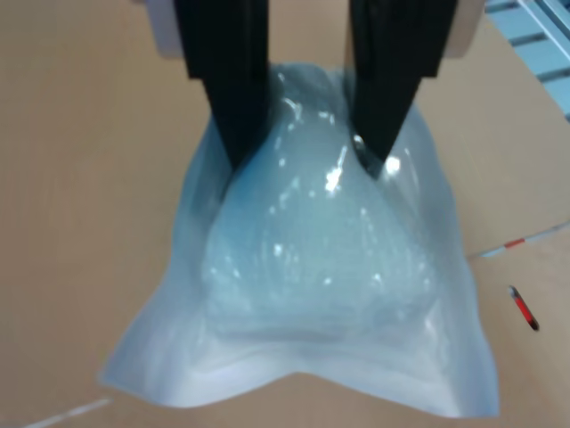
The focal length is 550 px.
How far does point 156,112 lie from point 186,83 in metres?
0.03

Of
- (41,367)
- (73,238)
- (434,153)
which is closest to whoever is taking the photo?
(41,367)

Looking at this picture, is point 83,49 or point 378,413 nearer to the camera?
point 378,413

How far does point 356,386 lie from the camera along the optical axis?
0.28 m

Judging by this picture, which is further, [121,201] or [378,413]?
[121,201]

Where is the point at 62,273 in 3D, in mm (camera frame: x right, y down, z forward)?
(-124, 33, 306)

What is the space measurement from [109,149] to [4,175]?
2.43 inches

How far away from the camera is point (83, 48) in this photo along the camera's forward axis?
39.5 cm

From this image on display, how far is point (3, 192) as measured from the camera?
1.079 feet

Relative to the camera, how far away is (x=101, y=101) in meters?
0.37

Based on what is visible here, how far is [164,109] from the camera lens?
1.225 feet

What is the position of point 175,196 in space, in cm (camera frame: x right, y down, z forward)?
(-6.9, -1.0, 33.9)

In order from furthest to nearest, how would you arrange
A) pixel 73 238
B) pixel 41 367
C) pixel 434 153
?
1. pixel 434 153
2. pixel 73 238
3. pixel 41 367

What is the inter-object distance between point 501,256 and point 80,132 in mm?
276

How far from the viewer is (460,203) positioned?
14.03 inches

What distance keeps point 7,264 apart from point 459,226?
263 mm

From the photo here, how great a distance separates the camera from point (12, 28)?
399 millimetres

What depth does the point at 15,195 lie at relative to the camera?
328 mm

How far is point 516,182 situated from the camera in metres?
0.37

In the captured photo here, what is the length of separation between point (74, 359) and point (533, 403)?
0.24 m

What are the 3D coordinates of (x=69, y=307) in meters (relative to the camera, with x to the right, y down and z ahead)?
(-0.117, 0.051, 0.297)

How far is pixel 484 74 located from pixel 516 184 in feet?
0.33

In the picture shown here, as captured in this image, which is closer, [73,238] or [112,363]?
[112,363]
